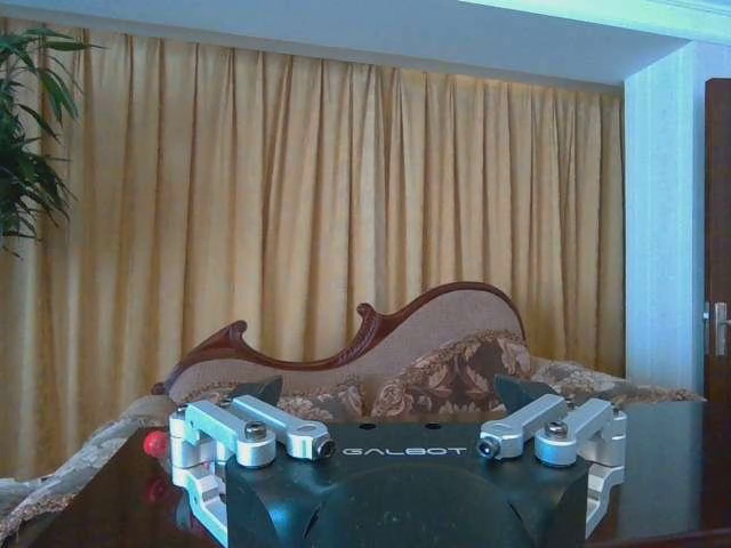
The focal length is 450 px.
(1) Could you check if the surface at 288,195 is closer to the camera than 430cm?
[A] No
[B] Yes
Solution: B
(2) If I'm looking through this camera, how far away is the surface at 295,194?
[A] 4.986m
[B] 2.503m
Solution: B
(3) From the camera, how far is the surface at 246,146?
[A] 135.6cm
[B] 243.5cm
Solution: B
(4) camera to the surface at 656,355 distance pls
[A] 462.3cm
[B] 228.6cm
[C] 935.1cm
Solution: B
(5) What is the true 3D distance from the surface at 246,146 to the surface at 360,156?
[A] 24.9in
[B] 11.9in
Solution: A
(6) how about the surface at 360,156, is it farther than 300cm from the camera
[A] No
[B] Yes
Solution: A
